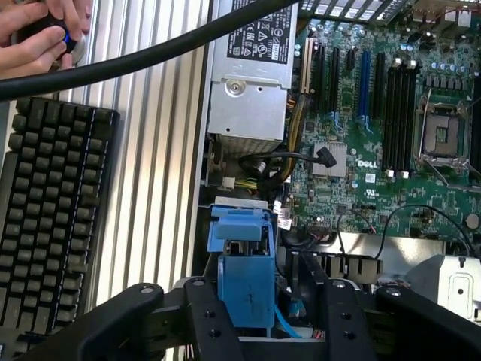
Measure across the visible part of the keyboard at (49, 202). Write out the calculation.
True span ≈ 29.0 cm
Opposite edges: (26, 333), (67, 103)
Span in pixels = √((67 - 26)² + (333 - 103)²) = 234 px
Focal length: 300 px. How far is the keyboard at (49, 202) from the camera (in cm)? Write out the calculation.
Depth = focal length × true span / span in pixels = 300 × 29.0 / 234 = 37.2 cm
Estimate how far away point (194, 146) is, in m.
0.409
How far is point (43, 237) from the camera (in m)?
0.363
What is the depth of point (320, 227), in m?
0.391
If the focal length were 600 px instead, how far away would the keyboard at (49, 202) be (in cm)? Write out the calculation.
Depth = focal length × true span / span in pixels = 600 × 29.0 / 234 = 74.4 cm
